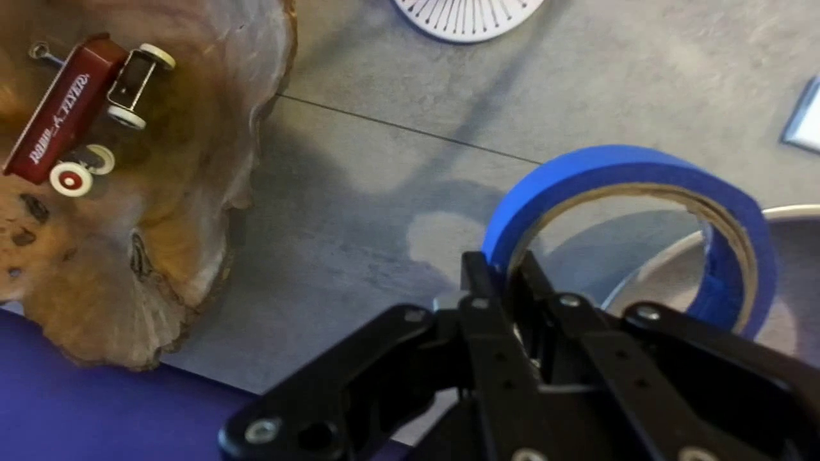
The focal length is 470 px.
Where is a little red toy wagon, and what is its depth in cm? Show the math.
Position in the image: (104, 74)
Endpoints: (67, 195), (108, 34)
Size in the image = √((108 - 67)² + (195 - 34)²) = 166 px
Physical size ≈ 9.9 cm
Distance from the camera = focal length · physical size / size in the image = 470 · 9.9 / 166 = 28.0 cm
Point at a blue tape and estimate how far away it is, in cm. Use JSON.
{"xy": [599, 167], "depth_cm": 14.1}
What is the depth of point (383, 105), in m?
0.297
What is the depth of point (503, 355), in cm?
9.7
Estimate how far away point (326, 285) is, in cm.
33.0
